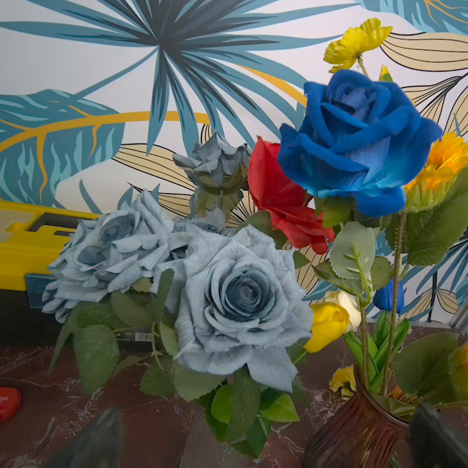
Prompt: If every pixel's y were replaced by height minus y, which side would the brown vase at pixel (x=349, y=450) land on, left or right?
Response: Right

Prompt: If the items were listed from top to bottom as they appear in the image, would the brown vase come after the ruffled yellow pompom flower at pixel (x=366, y=37)?
Response: Yes

Prompt: From the camera's view, is it false that the brown vase is to the left of the gripper?
Response: Yes

